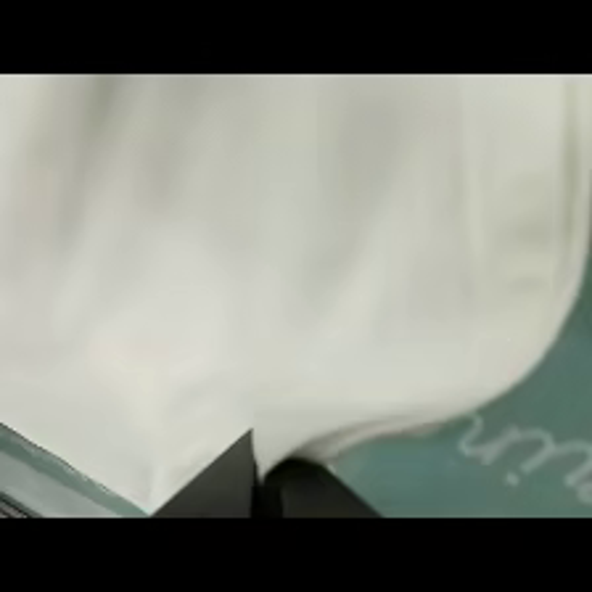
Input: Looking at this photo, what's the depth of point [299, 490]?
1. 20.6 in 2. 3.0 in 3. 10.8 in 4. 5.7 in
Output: 4.
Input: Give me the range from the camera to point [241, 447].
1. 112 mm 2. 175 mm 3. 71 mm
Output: 2.
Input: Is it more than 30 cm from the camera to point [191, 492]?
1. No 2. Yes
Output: 1.
